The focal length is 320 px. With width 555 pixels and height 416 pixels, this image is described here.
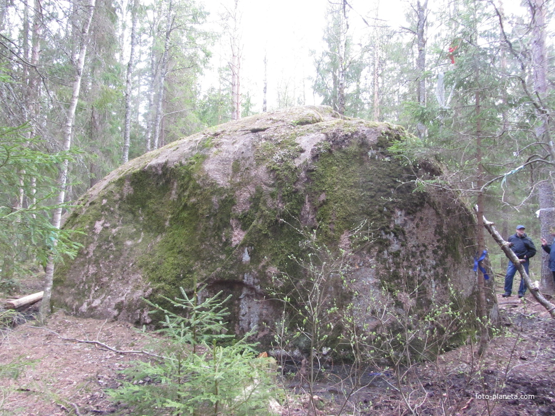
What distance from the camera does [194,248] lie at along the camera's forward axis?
537 cm

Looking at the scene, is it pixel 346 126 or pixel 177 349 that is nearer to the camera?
pixel 177 349

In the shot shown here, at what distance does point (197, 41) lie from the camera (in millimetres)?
15602

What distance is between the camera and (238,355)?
88.5 inches

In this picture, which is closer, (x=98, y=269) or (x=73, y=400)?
(x=73, y=400)

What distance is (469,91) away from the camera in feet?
15.5

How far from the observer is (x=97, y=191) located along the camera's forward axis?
268 inches

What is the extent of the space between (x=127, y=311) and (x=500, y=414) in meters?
5.18

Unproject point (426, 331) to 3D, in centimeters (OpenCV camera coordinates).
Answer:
(152, 125, 322)

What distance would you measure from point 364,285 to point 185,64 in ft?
50.3

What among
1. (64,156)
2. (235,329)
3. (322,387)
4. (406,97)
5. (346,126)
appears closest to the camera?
(64,156)

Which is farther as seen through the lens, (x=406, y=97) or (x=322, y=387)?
(x=406, y=97)

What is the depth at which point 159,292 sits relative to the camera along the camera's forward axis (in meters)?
5.11

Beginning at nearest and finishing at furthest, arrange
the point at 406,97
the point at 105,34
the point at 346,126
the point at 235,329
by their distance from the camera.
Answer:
the point at 235,329
the point at 346,126
the point at 105,34
the point at 406,97

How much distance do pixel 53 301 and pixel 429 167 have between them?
702cm

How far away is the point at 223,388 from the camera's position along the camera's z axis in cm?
211

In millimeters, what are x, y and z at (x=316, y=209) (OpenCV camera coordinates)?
(617, 27, 5000)

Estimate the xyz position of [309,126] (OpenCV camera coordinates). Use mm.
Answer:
(589, -1508, 5867)

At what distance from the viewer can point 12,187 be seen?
2.81 metres

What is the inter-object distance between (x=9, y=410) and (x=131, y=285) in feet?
8.75

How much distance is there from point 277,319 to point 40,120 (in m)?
5.37

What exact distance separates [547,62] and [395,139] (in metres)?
2.64

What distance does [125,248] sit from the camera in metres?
5.89
